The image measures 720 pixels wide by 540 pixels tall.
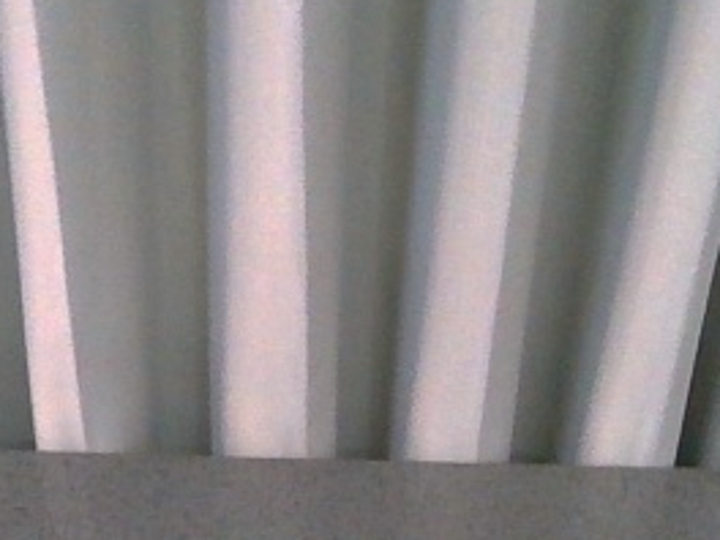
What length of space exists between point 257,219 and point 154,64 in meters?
0.100

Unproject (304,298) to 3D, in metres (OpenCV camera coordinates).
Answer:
(-0.032, 0.017, 0.612)

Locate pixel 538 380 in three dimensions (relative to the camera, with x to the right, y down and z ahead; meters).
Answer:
(0.108, 0.068, 0.677)

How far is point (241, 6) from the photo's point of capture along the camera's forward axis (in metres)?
0.556

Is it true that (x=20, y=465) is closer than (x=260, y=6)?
No

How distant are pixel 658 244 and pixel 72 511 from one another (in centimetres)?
35.4

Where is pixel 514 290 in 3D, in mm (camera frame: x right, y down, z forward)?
(84, 13, 622)

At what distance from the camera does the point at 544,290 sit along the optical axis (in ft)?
2.132

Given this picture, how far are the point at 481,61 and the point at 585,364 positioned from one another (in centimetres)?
20.2

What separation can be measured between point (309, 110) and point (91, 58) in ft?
0.379

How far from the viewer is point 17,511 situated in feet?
1.928

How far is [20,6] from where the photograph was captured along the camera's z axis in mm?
532

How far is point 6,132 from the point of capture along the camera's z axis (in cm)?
57.0

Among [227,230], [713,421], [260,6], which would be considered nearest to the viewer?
[260,6]

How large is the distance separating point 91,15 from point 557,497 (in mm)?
373

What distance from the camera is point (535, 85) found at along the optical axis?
0.576 m

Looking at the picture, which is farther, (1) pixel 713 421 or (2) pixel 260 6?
(1) pixel 713 421

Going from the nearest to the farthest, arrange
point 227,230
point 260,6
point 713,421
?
point 260,6
point 227,230
point 713,421

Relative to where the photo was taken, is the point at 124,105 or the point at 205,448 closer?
the point at 124,105

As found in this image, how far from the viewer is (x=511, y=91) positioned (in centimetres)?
57.3

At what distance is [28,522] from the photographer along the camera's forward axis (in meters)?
0.580

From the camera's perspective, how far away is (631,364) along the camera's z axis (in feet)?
2.125

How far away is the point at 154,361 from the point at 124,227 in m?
0.094
